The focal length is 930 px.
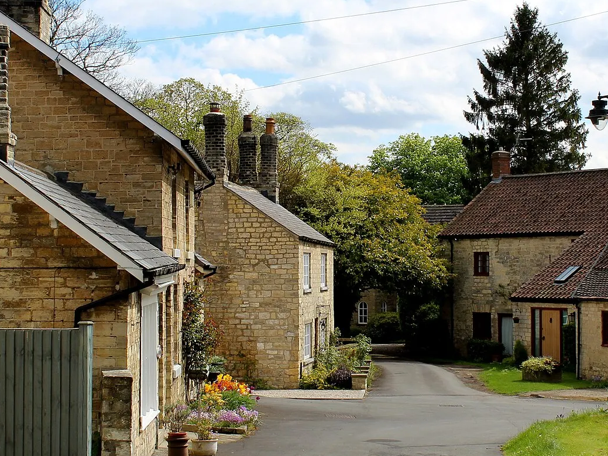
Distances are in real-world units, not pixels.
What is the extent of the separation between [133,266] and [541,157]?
1975 inches

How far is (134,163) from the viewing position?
1932 cm

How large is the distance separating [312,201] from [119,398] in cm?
3282

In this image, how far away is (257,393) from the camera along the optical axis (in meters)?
30.1

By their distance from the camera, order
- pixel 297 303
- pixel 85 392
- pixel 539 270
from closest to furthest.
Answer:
pixel 85 392 → pixel 297 303 → pixel 539 270

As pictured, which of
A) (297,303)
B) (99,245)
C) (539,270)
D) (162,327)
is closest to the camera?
(99,245)

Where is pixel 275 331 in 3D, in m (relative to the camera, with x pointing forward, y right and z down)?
(31.81, -0.95, 3.49)

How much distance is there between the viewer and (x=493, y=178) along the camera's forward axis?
5193 centimetres

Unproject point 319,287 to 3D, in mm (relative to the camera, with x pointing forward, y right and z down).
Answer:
(36031, 623, 2290)

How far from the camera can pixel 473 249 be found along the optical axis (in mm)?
47419

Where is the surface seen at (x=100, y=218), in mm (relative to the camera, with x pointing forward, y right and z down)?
(16826, -3589, -182)

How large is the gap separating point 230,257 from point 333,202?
14.1 m

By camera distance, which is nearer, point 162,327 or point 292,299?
point 162,327

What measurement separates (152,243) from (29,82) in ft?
13.7

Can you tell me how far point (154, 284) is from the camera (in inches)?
596

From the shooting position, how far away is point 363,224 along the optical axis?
45.5m

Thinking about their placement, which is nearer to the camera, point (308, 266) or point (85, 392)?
point (85, 392)

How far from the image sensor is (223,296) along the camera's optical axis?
32.3 m

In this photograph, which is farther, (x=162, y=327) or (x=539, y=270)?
(x=539, y=270)

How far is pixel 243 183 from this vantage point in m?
38.2

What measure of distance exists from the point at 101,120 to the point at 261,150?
2045cm

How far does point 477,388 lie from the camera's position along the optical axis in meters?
33.8

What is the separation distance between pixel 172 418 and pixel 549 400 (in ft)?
46.0
